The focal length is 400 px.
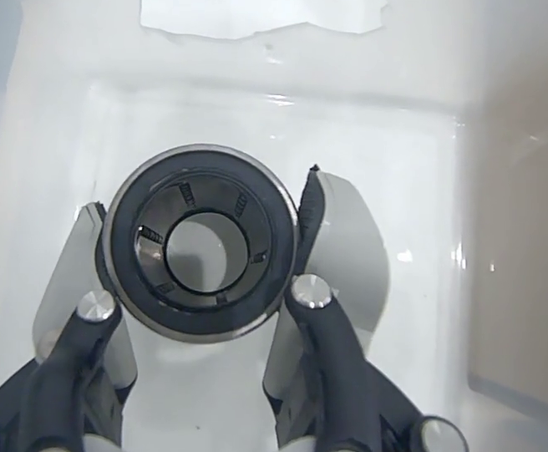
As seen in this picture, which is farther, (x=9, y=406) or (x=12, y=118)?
(x=12, y=118)

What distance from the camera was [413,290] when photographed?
0.179 metres

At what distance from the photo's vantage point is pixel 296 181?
177 millimetres

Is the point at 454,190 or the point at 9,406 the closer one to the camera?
the point at 9,406

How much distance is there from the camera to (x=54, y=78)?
0.538 feet

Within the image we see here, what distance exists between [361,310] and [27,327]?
13.6cm

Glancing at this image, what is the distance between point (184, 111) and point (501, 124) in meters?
0.132

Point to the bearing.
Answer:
[196,302]

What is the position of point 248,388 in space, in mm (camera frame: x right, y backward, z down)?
(-11, -167, 67)

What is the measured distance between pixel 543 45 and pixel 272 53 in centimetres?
9.0

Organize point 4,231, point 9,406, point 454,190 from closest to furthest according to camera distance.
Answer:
point 9,406
point 4,231
point 454,190

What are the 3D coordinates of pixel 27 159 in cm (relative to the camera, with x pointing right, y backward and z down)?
(-10.8, -16.1, -2.9)

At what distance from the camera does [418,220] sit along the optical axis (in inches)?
7.15

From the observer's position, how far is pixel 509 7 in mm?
120

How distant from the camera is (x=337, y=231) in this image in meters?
0.105

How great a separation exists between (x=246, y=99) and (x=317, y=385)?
133 mm

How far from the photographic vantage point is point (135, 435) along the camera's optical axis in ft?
0.520

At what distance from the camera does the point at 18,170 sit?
16.0 centimetres
